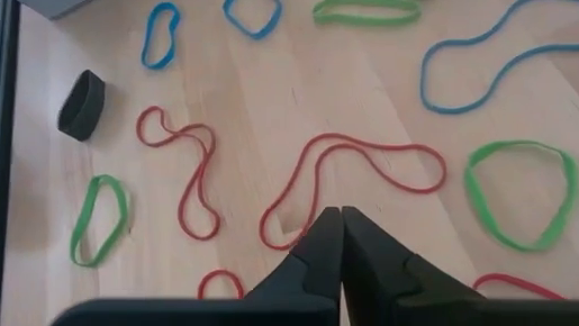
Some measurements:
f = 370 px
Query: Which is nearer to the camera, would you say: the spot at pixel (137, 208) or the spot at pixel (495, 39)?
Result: The spot at pixel (495, 39).
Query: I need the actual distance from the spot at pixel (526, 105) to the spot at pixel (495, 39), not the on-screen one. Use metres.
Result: 0.050 meters.
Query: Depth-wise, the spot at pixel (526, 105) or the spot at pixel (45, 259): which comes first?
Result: The spot at pixel (526, 105).
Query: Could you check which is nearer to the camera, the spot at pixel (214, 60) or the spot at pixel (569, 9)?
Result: The spot at pixel (569, 9).
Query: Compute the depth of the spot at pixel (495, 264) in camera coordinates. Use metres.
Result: 0.181 meters.
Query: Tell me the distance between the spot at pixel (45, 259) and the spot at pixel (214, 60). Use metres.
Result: 0.203 meters.
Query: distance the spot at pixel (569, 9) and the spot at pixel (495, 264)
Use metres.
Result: 0.164 meters.
